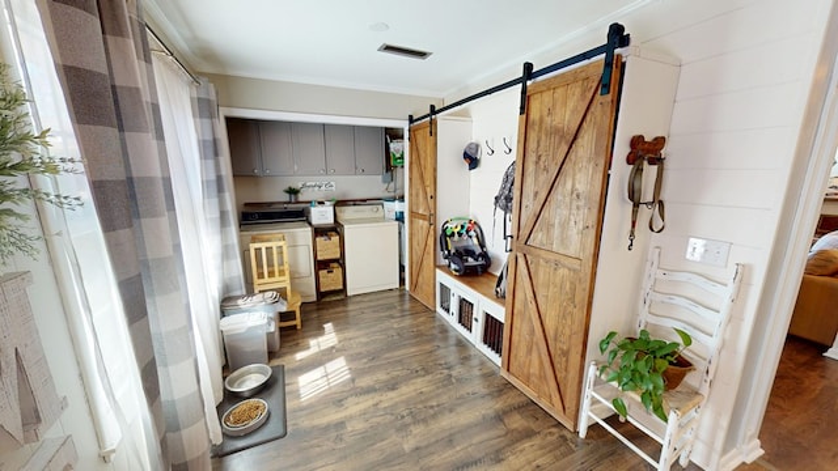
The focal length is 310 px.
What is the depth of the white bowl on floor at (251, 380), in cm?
225.8
